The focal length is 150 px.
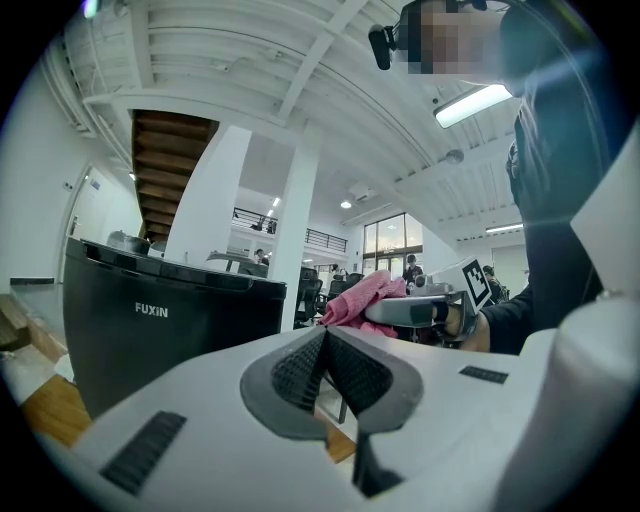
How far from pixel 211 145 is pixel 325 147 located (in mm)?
1188

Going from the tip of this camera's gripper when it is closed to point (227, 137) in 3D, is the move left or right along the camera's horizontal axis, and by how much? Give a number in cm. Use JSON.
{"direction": "left", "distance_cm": 107.1}

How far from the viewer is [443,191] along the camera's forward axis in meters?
2.130

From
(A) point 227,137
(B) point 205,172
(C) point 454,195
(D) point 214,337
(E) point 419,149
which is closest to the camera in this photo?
(D) point 214,337

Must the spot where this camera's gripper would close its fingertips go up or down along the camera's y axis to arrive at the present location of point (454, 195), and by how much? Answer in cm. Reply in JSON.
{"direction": "up", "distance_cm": 107.8}

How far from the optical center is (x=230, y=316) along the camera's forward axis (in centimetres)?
20.7

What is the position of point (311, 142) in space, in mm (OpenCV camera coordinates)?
(-129, -1151, 1382)

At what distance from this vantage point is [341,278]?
11.723 feet

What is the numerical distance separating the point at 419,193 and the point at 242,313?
3.040 metres

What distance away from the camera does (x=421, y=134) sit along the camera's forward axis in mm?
1291

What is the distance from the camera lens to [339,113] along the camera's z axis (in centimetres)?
126.7

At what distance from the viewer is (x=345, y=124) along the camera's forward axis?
1.399m

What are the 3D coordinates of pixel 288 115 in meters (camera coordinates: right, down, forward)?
(-0.348, -1.349, 1.170)

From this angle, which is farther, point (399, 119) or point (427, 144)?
point (427, 144)

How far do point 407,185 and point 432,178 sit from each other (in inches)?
15.86

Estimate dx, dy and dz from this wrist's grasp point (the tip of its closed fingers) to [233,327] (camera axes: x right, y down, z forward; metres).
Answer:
(-0.153, 0.068, 0.098)

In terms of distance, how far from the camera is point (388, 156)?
174.9 centimetres

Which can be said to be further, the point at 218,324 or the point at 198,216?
the point at 198,216

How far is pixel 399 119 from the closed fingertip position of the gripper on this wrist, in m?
1.986

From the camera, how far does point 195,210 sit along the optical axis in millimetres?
1144

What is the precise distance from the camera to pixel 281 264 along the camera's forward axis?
3.639 feet

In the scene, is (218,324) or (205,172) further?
(205,172)

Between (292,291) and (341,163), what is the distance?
1592 millimetres

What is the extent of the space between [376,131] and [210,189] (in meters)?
2.003

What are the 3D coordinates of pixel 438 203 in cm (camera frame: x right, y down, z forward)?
(226.4, -96.1, 249.6)

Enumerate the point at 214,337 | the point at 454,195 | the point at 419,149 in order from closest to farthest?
the point at 214,337 → the point at 419,149 → the point at 454,195

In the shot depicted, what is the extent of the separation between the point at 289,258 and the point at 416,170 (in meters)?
2.174
